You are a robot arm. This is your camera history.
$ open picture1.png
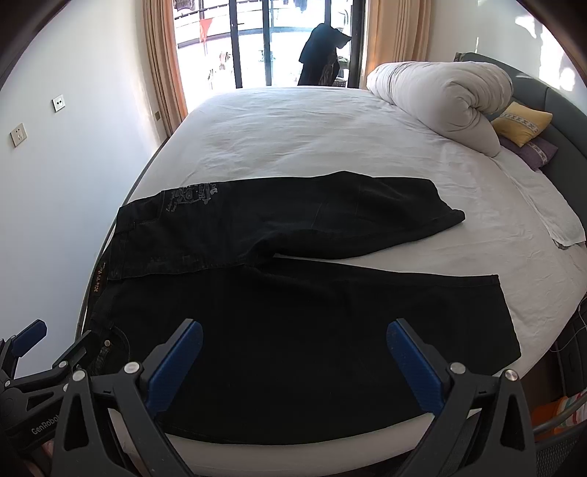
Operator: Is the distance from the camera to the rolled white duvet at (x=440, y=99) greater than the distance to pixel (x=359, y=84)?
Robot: No
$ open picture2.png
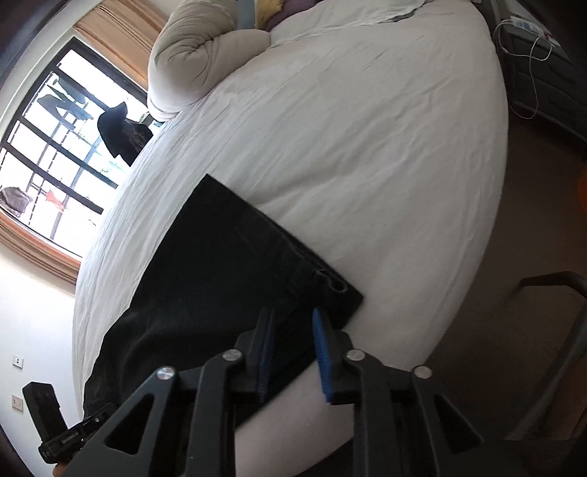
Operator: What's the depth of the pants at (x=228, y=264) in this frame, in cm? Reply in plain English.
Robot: Its depth is about 16.5 cm.
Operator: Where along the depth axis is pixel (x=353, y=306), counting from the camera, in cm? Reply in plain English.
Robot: Somewhere near 11.4 cm.
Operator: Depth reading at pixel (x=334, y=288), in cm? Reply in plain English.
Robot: It's 11.9 cm away.
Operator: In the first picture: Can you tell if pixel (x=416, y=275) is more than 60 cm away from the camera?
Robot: No
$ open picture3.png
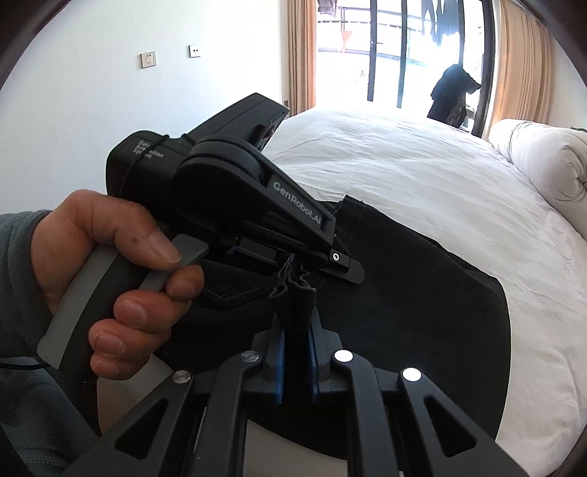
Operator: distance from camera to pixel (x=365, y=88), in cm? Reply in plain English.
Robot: 211.8 cm.
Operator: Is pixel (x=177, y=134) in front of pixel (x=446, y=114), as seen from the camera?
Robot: Yes
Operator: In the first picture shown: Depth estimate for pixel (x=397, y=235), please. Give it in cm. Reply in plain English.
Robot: The depth is 36.7 cm.
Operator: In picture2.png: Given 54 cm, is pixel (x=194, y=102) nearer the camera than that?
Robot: No
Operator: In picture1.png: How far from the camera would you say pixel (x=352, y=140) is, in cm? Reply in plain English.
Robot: It's roughly 61.1 cm from the lens.
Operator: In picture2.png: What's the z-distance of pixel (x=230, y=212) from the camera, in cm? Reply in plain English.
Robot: Roughly 17.7 cm.
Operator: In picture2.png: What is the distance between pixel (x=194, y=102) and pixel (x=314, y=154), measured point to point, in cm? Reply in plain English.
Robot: approx 92.8 cm
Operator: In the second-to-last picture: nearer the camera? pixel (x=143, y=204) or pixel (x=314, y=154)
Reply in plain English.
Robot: It's pixel (x=314, y=154).
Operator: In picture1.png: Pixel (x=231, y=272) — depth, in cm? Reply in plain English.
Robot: Depth: 31.1 cm.
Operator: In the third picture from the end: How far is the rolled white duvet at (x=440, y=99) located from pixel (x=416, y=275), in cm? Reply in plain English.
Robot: approx 86.1 cm
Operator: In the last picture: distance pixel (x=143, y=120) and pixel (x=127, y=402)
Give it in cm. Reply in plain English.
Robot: Roughly 105.1 cm.
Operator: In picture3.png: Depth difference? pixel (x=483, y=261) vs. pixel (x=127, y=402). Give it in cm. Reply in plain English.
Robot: Around 11.7 cm, I think.
